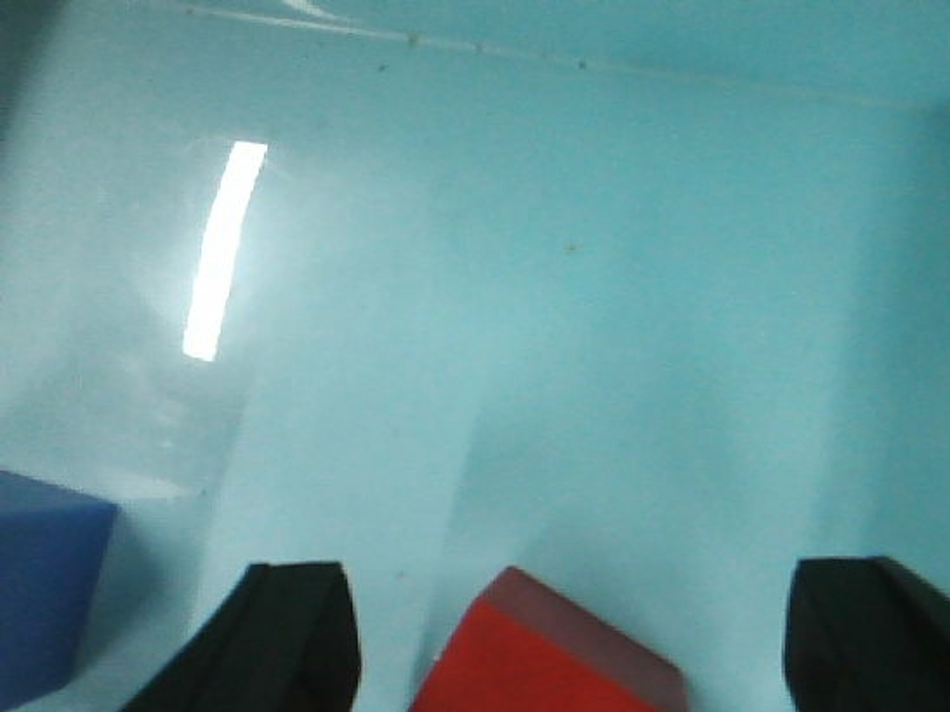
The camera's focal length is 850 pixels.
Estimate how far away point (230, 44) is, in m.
0.180
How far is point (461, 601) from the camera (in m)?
0.163
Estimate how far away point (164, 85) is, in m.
0.180
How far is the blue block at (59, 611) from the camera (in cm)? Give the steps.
True size ≈ 3.6 cm
Edge pixels: (59, 488), (59, 686)
Size in the image = 686 - 488 = 198 px
Distance from the camera = focal length · true size / size in the image = 850 · 3.6 / 198 = 15.5 cm
